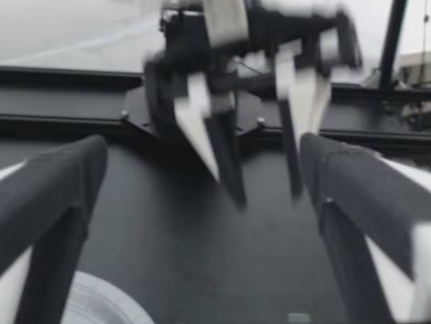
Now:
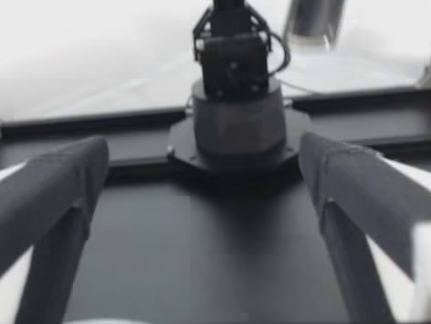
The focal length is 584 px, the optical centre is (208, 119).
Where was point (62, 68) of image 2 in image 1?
[24, 17]
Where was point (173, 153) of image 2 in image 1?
[126, 117]
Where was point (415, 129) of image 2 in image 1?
[355, 125]
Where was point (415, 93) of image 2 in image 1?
[360, 92]
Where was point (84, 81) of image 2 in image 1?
[44, 34]
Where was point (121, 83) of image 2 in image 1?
[81, 41]
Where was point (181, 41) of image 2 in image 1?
[145, 8]
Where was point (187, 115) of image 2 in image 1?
[142, 82]
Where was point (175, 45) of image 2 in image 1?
[139, 11]
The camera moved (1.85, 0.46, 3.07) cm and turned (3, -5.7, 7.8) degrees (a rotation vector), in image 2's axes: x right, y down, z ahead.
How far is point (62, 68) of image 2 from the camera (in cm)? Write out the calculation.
Same point in image 1: (24, 17)
Lens distortion: small
Corrected for the turn = (24, 17) rotated by (-3, 5.7, -7.8) degrees = (77, 72)
Parallax in x = 77 - 62 = 15 px
Pixels from centre = 77 - 208 = -131 px
Depth = (focal length * move right - pixels from centre * move ahead) / parallax = (584 * 1.85 - (-131) * 3.07) / 15 = (1080.4 - (-402.17)) / 15 = 1482.57 / 15 = 98.8 cm
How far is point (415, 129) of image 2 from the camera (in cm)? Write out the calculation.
Same point in image 1: (355, 125)
Lens distortion: small
Corrected for the turn = (355, 125) rotated by (-3, 5.7, -7.8) degrees = (420, 132)
Parallax in x = 420 - 415 = 5 px, too small to triangulate
Estimated depth ≈ 80.0 cm
